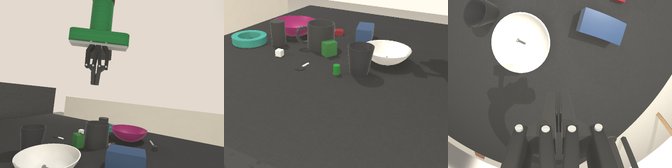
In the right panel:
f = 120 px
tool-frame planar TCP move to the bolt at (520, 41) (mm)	left 94, then up 29
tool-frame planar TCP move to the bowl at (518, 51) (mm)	left 104, then up 2
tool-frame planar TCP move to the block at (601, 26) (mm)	right 92, then up 68
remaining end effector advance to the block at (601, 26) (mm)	165
